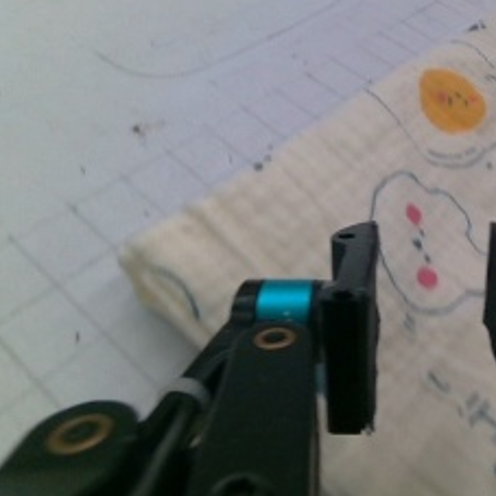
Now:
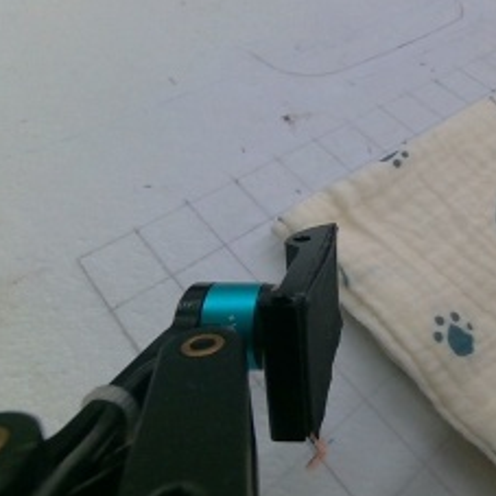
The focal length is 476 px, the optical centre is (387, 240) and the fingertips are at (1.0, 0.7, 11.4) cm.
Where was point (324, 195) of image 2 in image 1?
[181, 212]
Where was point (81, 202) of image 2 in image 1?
out of view
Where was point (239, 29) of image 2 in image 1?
[83, 25]
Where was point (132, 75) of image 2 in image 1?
out of view
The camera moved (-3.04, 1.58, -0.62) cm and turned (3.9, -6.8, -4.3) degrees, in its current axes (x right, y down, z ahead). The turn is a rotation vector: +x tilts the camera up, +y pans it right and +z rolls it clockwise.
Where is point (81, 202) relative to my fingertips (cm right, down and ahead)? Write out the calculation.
In image 1: out of view, so can't triangulate
Depth by eye: about 16.6 cm
Right of the camera = (x - centre x) * depth / focal length = (81 - 387) * 16.6 / 476 = -10.7 cm
Down from the camera = (y - centre y) * depth / focal length = (202 - 240) * 16.6 / 476 = -1.3 cm
From the fingertips = (right, down, depth) - fingertips = (-10.7, -1.3, 16.6) - (1.0, 0.7, 11.4) = (-11.7, -2.0, 5.2) cm
Would the fingertips close on that exact spot? no
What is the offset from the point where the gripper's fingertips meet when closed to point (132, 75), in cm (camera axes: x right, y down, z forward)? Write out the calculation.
In image 1: out of view, so can't triangulate
Depth by eye: about 21.3 cm
Right of the camera = (x - centre x) * depth / focal length = (132 - 387) * 21.3 / 476 = -11.4 cm
Down from the camera = (y - centre y) * depth / focal length = (75 - 240) * 21.3 / 476 = -7.4 cm
From the fingertips = (right, down, depth) - fingertips = (-11.4, -7.4, 21.3) - (1.0, 0.7, 11.4) = (-12.4, -8.1, 9.9) cm
Would the fingertips close on that exact spot? no
